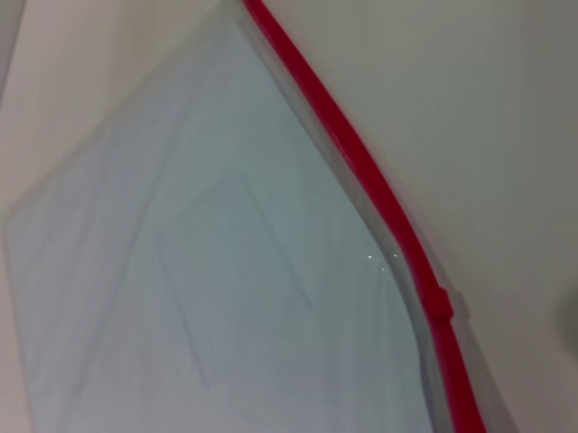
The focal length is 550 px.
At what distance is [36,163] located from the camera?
1.389 feet

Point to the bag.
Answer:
(217, 271)

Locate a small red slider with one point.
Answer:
(438,302)

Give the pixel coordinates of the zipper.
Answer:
(351,162)

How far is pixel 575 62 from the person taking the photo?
0.685 ft

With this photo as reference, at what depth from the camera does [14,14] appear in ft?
1.731

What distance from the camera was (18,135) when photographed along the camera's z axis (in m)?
0.454

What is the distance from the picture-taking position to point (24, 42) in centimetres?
50.0
